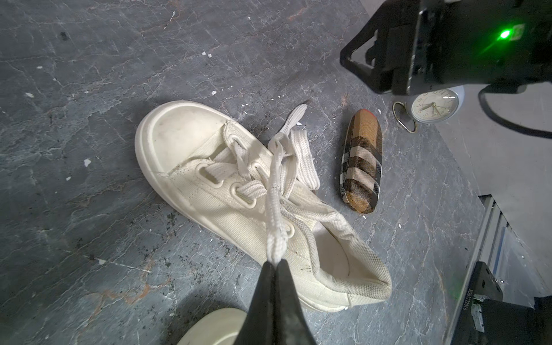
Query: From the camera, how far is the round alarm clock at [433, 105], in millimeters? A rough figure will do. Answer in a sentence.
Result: Its depth is about 368 millimeters.
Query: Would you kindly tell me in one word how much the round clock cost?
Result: Unknown
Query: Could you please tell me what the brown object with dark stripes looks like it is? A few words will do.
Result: A striped, elongated pouch or case
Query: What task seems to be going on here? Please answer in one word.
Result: Lacing
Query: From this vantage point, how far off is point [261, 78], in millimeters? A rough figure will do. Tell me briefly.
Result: 276 millimeters.
